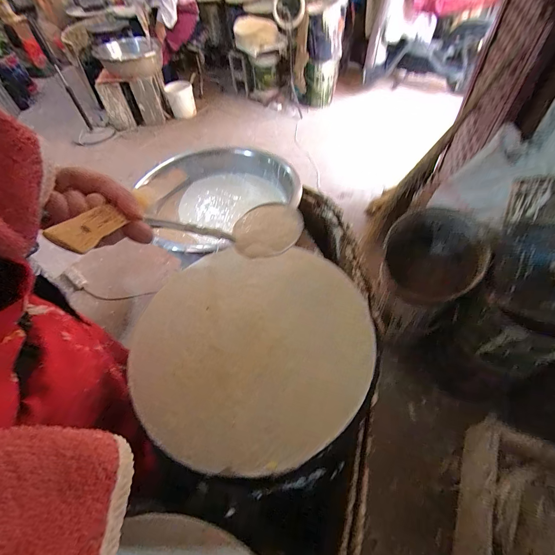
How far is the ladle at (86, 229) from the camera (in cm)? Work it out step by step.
Opposite edges: (44, 231), (302, 229)
Actual size ≈ 29.0 cm
Size in the image = sqrt((302 - 44)^2 + (231 - 229)^2) = 258 px
Focal length ≈ 290 px
Depth = focal length * actual size / size in the image = 290 * 29.0 / 258 = 32.6 cm
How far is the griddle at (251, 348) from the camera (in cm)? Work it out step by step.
Opposite edges: (128, 362), (376, 362)
Actual size ≈ 38.8 cm
Size in the image = 376 - 128 = 248 px
Depth = focal length * actual size / size in the image = 290 * 38.8 / 248 = 45.4 cm
